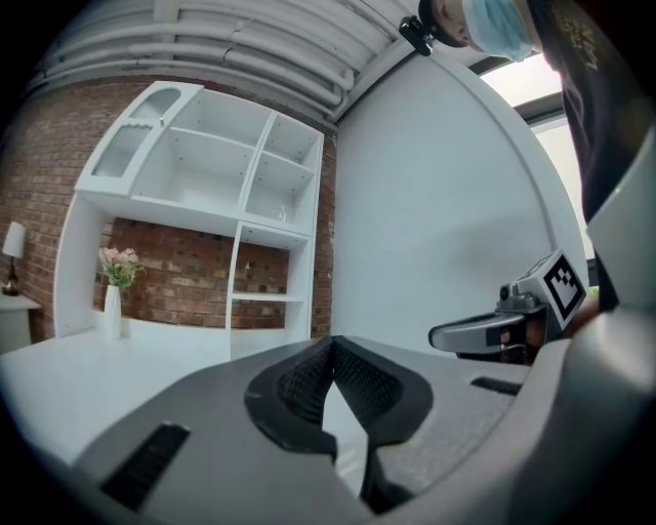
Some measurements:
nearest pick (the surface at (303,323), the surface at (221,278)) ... the surface at (303,323)
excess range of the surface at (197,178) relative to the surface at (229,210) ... 0.110 meters
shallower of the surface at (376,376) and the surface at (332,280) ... the surface at (376,376)
